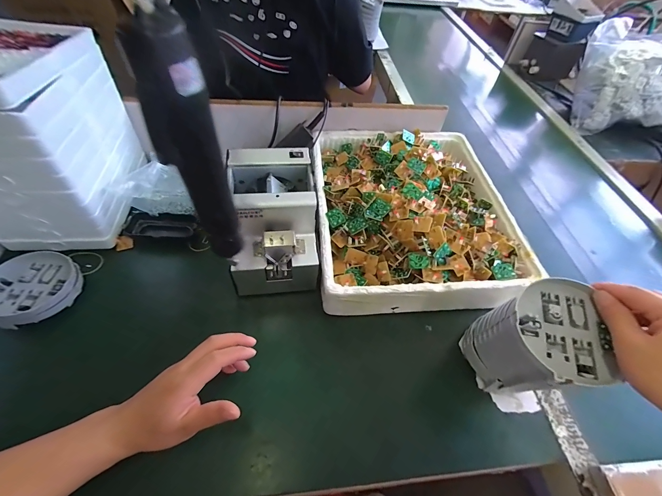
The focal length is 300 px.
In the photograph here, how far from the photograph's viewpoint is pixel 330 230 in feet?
1.607

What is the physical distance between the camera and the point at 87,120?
1.510ft

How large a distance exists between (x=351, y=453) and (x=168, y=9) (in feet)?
1.721

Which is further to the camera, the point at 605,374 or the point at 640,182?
the point at 640,182

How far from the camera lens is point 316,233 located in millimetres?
461

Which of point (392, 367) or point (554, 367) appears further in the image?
point (392, 367)

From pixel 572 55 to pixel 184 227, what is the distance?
1.461 meters

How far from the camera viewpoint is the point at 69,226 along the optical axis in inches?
18.12

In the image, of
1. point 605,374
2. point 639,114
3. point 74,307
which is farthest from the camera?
point 639,114

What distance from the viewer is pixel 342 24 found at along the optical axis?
0.827m

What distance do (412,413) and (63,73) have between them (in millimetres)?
680

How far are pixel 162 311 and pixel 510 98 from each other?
4.773 ft

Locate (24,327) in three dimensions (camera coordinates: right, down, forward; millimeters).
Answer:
(-420, 109, 416)

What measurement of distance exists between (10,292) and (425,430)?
2.025 ft

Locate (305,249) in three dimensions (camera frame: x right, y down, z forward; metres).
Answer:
(-0.037, 0.003, 0.444)

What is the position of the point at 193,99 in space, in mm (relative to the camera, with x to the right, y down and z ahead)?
(-87, -94, 192)

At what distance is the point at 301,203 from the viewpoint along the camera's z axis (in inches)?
16.20

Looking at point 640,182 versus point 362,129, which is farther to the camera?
point 640,182

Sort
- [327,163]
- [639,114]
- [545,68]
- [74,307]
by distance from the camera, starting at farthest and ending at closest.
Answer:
[545,68] → [639,114] → [327,163] → [74,307]

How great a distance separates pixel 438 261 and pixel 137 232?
511mm

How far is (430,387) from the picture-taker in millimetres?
464

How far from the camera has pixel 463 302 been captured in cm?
46.1

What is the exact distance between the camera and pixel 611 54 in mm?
913
